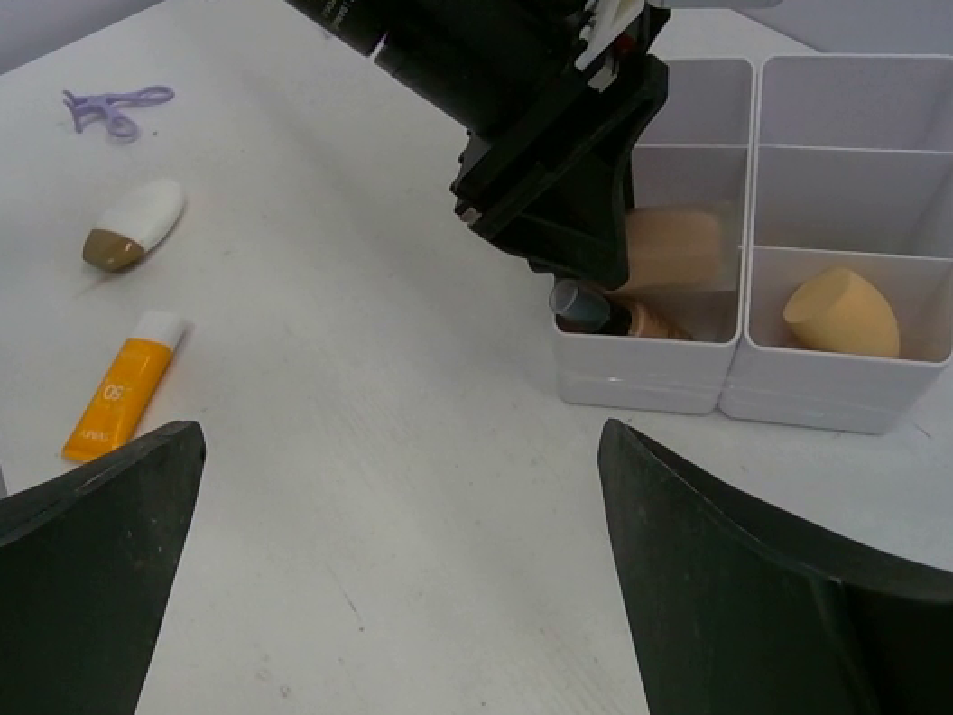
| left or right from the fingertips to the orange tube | left |
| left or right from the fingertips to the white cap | left |
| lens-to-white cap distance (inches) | 19 |
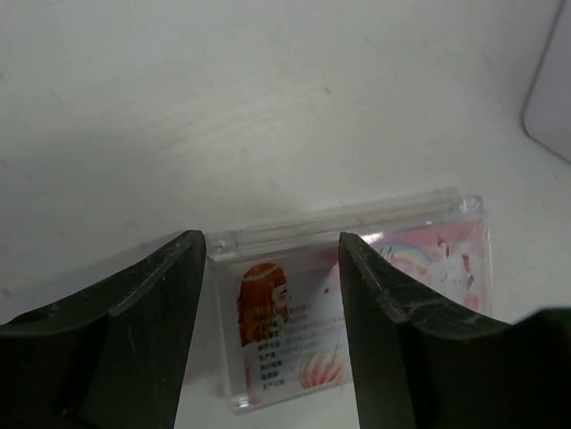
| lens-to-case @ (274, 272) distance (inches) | 6 |
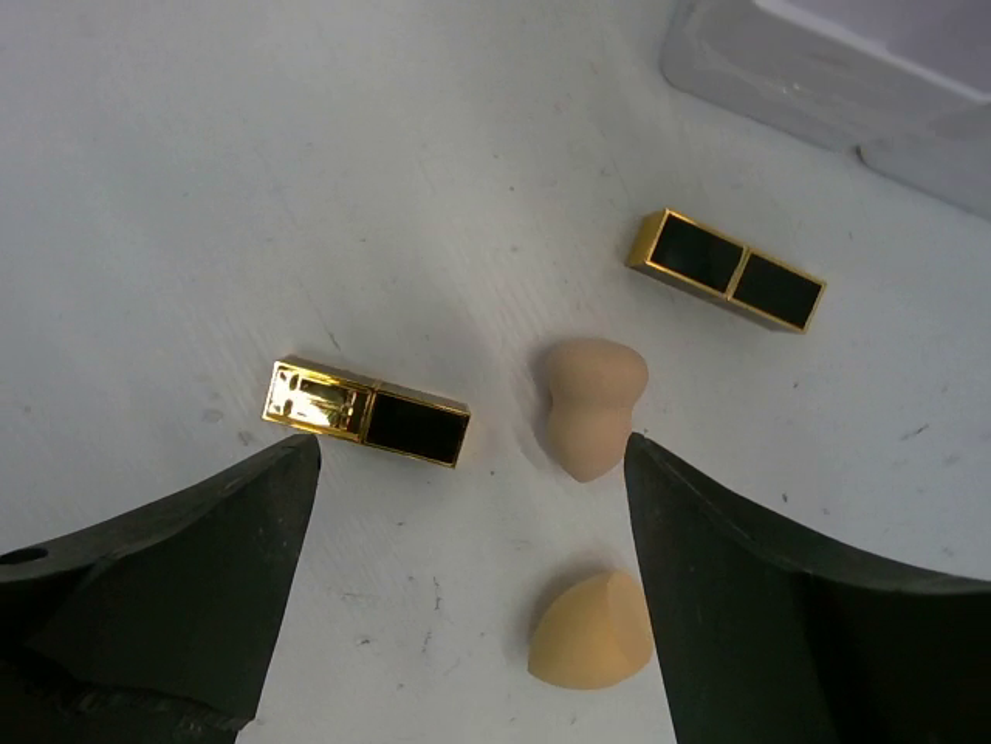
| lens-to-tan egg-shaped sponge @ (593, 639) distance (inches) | 9 |
